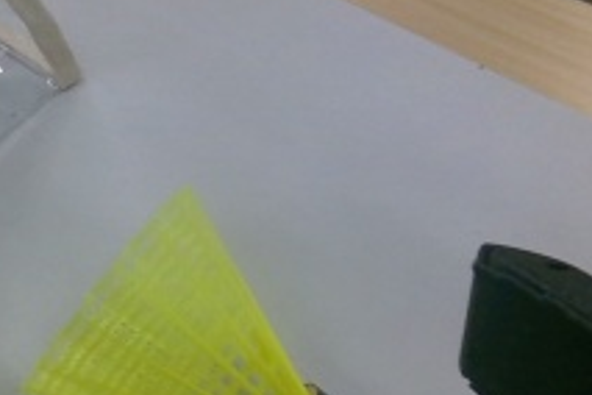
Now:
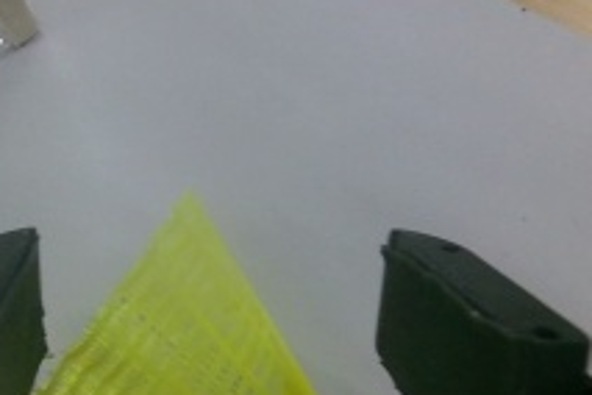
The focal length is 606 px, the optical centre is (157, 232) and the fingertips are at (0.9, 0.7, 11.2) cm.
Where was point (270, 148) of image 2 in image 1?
[272, 172]
